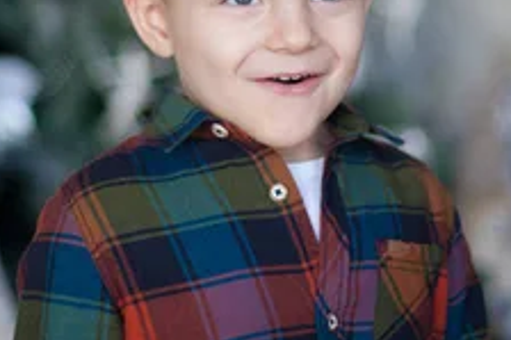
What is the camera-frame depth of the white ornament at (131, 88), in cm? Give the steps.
Opposite edges: (136, 44), (114, 144)
True size across the line of sight ~ 18.8 cm
Apparent size = sqrt((136 - 114)**2 + (144 - 44)**2) = 102 px
Focal length ~ 1430 px
Depth = focal length * true size / apparent size = 1430 * 18.8 / 102 = 263.6 cm
